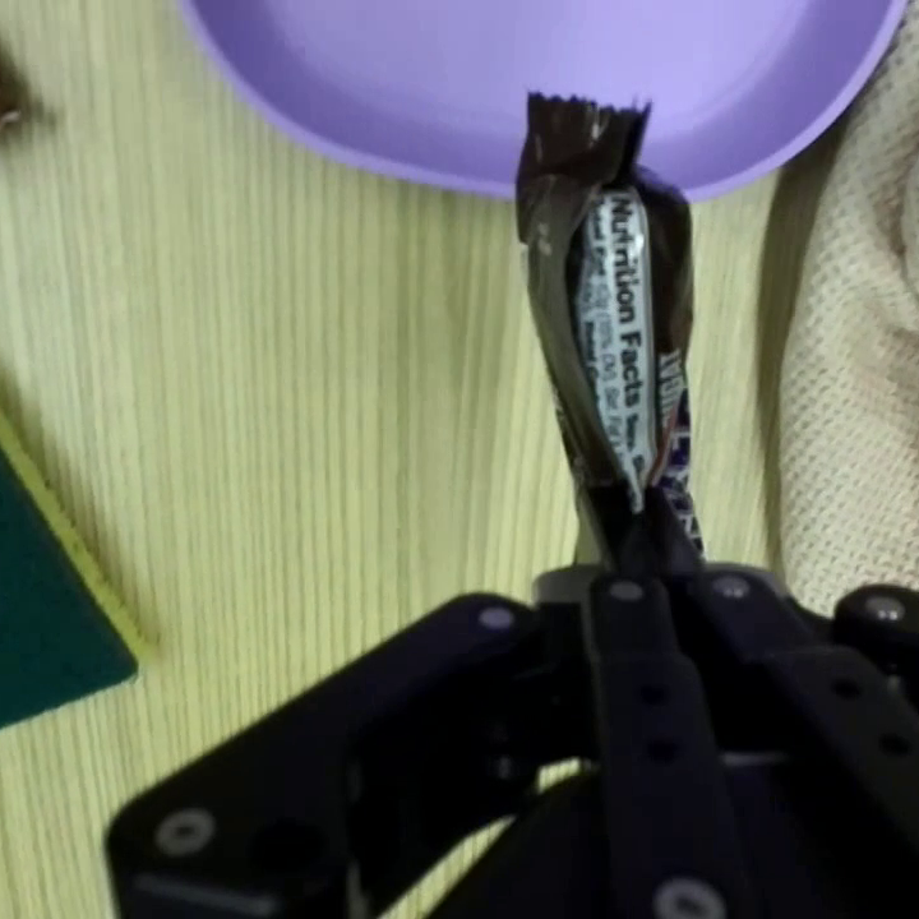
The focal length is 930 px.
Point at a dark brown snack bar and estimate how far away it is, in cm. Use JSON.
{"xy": [604, 221], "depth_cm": 14.5}
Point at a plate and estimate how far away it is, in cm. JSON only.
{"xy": [393, 81], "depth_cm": 25.9}
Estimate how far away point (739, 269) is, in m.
0.279
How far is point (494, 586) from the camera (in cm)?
31.5
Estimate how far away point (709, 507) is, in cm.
30.5
